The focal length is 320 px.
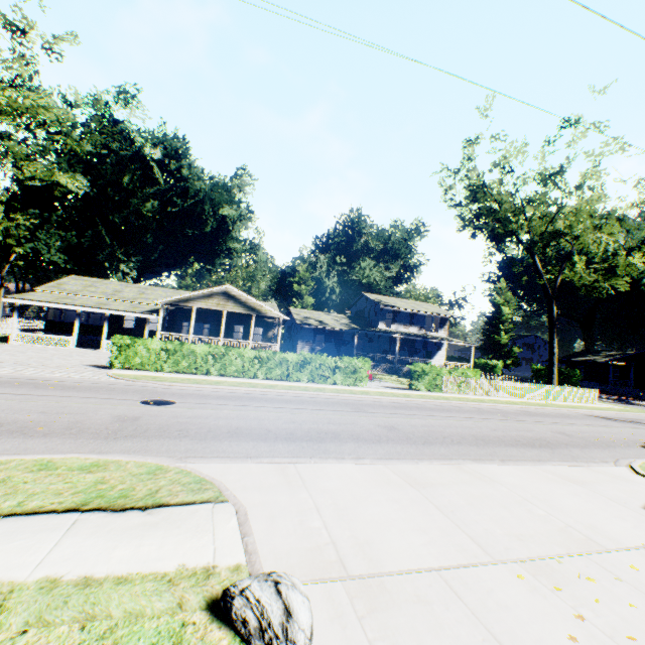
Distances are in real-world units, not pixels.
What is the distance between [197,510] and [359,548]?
2.31 metres

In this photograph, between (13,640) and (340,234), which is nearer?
(13,640)

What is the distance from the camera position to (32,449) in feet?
20.3

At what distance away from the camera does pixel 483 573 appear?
4039 millimetres

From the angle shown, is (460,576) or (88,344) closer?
(460,576)

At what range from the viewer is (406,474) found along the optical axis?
6.93m

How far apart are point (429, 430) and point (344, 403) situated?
446cm

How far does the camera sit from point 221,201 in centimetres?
5581

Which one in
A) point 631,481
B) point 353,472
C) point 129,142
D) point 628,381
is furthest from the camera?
point 129,142

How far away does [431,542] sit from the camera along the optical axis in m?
4.56

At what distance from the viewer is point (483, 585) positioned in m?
3.84

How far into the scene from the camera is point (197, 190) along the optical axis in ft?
174

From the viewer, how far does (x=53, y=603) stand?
2.88 metres

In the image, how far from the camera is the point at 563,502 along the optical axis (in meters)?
6.36

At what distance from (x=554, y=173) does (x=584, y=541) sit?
25.9m

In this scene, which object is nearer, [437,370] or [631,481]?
[631,481]

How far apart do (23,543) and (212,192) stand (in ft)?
196

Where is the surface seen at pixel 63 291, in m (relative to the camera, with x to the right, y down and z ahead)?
(-22.63, -2.69, 28.23)

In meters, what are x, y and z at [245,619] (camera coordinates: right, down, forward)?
(-0.68, 2.62, 2.85)

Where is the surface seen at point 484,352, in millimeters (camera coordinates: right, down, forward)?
(31332, 5759, 62469)

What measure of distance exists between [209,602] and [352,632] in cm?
140

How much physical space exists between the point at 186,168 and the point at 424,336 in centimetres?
4469

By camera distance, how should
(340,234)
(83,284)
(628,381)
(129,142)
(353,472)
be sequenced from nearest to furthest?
(353,472)
(83,284)
(628,381)
(129,142)
(340,234)
